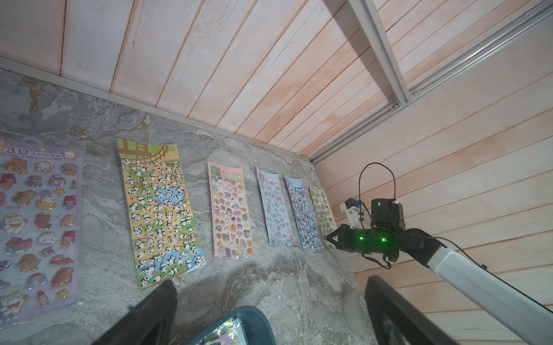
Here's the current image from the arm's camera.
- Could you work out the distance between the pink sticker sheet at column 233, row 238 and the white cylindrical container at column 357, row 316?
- 396 millimeters.
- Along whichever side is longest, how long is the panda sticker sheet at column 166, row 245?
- 212 millimeters.
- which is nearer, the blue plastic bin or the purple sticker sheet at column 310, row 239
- The blue plastic bin.
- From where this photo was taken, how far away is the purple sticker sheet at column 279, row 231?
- 482 millimeters.
